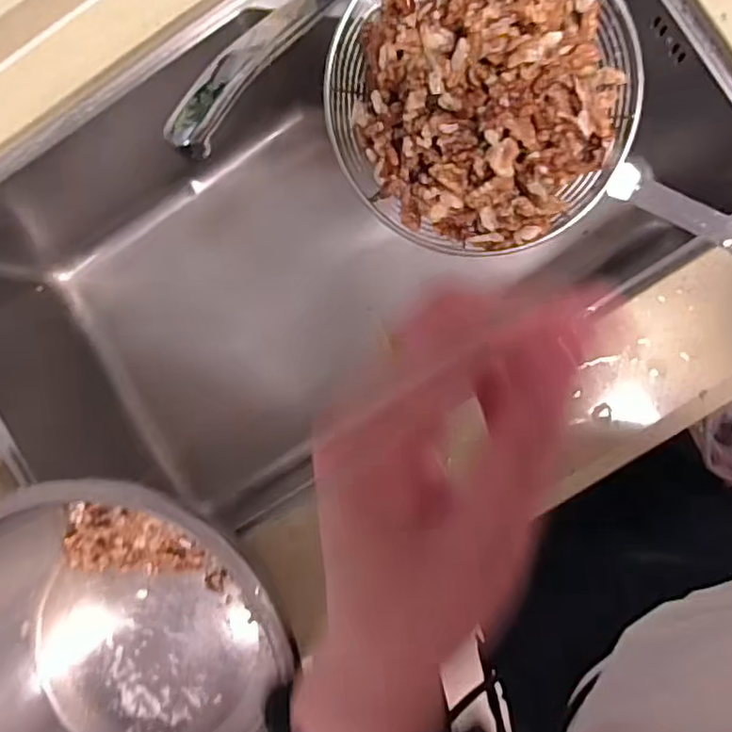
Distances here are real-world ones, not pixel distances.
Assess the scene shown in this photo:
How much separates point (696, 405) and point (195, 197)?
621 mm

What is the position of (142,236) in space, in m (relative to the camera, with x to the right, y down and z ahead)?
(-0.282, -0.168, 0.794)

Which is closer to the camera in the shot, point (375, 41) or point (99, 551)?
point (375, 41)

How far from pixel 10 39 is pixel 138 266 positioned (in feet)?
0.988

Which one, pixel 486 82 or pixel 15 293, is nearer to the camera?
pixel 486 82

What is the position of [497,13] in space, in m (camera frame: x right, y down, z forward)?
(0.062, -0.164, 0.273)

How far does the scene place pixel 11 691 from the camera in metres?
0.545

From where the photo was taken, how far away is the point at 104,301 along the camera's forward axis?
804 millimetres

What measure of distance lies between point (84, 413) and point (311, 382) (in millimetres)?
280

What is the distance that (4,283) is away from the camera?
75.0 cm

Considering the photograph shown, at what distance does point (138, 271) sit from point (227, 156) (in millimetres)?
188

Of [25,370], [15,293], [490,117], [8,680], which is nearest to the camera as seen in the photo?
[490,117]

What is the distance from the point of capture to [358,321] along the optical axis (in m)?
0.827

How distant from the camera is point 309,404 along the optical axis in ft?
2.770

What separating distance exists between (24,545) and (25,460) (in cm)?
10.2

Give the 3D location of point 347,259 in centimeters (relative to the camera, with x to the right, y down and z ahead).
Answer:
(-2.2, -14.3, 80.9)

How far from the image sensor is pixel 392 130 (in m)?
0.307

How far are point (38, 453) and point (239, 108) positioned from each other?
44.8 centimetres

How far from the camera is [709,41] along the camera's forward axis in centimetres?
48.4

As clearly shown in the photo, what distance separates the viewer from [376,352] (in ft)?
2.718

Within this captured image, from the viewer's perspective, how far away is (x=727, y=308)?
1.578 ft

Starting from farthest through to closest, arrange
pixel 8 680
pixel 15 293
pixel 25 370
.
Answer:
1. pixel 15 293
2. pixel 25 370
3. pixel 8 680
